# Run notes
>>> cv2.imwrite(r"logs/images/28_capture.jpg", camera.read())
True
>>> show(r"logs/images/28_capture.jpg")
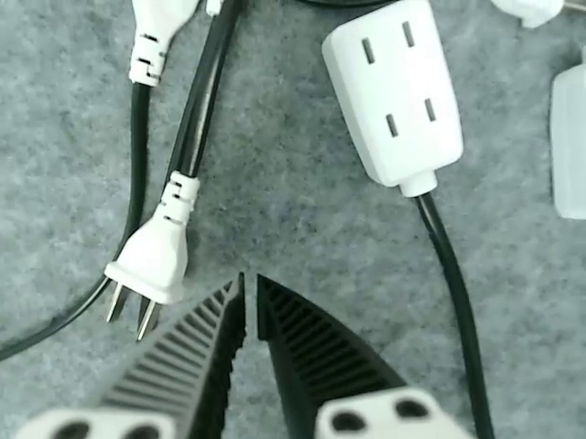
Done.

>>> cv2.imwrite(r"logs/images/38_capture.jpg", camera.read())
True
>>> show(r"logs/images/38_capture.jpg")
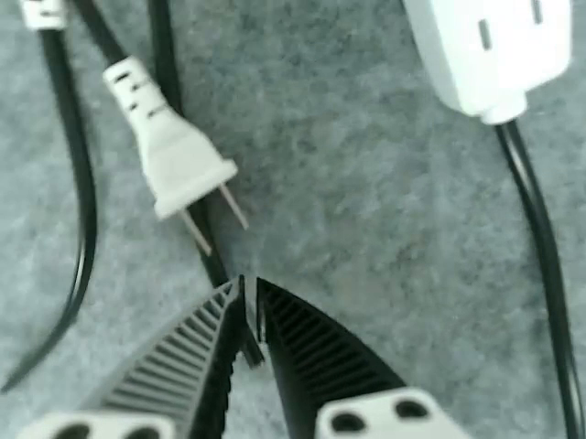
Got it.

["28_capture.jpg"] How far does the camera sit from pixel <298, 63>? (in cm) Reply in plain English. Seen from the camera, pixel <298, 63> lies at a depth of 11.4 cm.
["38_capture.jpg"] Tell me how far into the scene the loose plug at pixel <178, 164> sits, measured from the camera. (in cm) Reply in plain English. The camera sees the loose plug at pixel <178, 164> at a depth of 9.4 cm.
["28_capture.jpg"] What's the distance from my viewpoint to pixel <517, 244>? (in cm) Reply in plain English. Measured from the camera, pixel <517, 244> is 12.4 cm away.
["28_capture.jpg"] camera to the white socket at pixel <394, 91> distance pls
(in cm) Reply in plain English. The camera depth at the white socket at pixel <394, 91> is 10.6 cm.
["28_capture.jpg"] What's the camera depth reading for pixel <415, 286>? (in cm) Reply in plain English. The camera depth at pixel <415, 286> is 12.5 cm.
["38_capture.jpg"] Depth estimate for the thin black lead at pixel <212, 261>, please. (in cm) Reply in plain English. The thin black lead at pixel <212, 261> has a depth from the camera of 11.0 cm.
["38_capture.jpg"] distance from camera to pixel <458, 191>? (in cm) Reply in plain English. Pixel <458, 191> is at a depth of 10.6 cm.
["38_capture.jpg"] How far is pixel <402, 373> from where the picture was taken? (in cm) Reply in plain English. The camera sees pixel <402, 373> at a depth of 12.3 cm.
